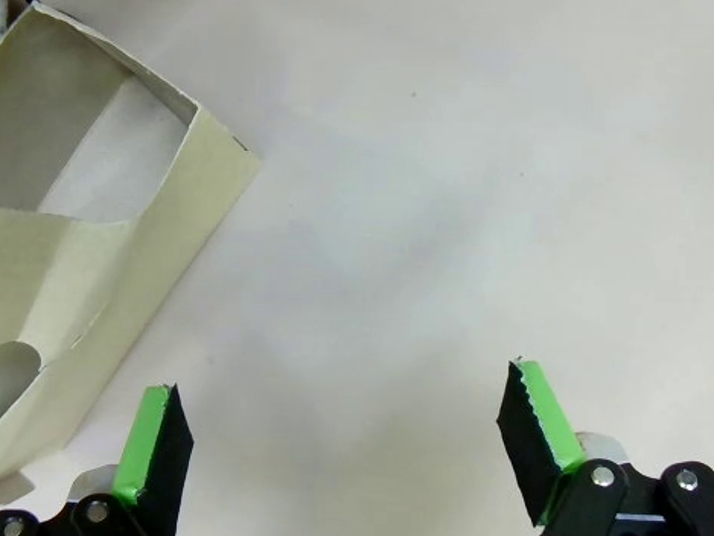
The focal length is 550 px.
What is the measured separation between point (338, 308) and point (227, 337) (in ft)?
0.172

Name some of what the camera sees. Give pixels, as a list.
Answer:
- cardboard carrier (55,290)

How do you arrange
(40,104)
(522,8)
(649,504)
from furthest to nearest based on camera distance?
(522,8), (40,104), (649,504)

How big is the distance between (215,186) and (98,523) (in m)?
0.159

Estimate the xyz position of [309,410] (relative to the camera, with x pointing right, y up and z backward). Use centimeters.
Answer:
(-2.0, -6.4, -24.1)

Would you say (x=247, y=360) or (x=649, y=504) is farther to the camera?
(x=247, y=360)

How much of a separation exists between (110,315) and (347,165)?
121 mm

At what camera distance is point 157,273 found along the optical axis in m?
0.221

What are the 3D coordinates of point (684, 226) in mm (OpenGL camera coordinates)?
(156, 19, -230)

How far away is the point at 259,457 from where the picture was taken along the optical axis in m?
0.242

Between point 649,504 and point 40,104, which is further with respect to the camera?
point 40,104

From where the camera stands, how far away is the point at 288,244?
0.800ft

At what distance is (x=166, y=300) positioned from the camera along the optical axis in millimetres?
247

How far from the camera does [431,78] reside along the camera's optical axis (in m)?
0.241

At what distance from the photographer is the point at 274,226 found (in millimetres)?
244

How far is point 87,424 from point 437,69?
243 millimetres

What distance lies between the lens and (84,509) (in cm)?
8.6

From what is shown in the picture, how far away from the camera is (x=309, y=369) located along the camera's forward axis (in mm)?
241
